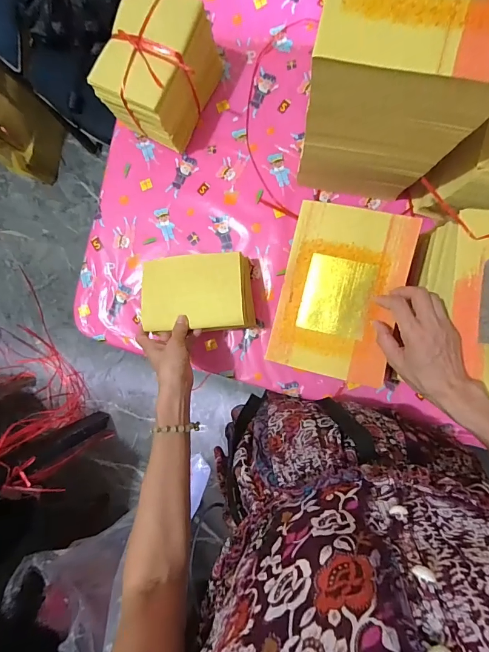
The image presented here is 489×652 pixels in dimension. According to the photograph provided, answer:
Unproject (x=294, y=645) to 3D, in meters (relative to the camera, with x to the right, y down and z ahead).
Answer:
(0.026, 0.169, 0.195)

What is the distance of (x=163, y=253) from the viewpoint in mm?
646

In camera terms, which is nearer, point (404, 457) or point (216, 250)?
point (404, 457)

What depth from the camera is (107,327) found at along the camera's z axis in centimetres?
65.6

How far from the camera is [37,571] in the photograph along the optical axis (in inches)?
36.98

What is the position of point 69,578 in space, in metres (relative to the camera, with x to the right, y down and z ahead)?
(-0.425, 0.611, 0.868)

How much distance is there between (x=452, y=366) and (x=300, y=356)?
18.2 cm

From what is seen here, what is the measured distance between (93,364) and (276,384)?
1.07 metres

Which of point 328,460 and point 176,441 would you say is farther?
point 176,441

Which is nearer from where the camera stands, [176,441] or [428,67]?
[428,67]

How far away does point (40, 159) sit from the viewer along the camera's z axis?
1.34 metres

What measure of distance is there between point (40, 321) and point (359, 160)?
1.41m

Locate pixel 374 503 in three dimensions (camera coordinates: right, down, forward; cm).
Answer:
(10.1, 13.8, 28.8)

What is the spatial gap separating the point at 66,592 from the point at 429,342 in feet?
3.21

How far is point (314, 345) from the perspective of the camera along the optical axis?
0.51 meters

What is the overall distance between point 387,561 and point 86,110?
116.5 centimetres

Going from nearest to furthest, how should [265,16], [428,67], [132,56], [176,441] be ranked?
[428,67] → [176,441] → [132,56] → [265,16]

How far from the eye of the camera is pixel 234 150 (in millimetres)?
629

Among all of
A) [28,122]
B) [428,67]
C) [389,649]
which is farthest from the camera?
[28,122]

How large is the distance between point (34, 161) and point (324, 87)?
4.532 ft

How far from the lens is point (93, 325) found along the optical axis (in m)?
0.66

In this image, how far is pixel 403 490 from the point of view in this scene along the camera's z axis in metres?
0.30

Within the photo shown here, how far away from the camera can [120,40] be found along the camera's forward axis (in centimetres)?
49.9
